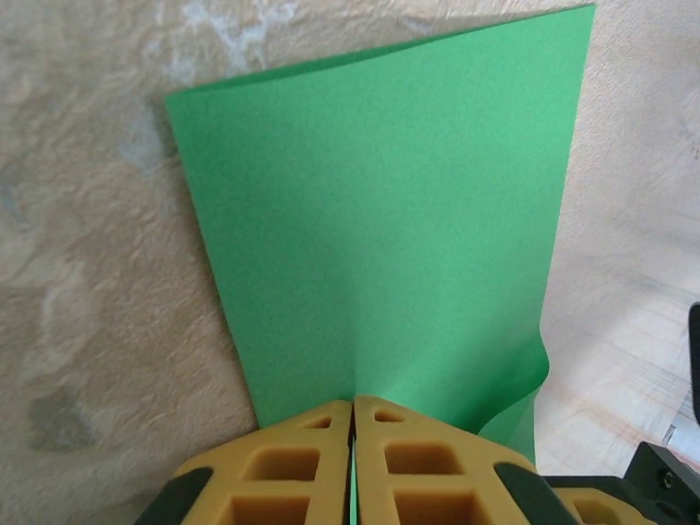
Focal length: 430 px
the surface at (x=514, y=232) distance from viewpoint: 0.109 meters.
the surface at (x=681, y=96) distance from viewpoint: 0.146 meters.
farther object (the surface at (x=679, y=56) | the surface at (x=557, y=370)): The surface at (x=557, y=370).
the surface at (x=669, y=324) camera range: 0.286 meters.
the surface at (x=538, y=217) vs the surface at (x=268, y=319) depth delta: 0.045 meters.
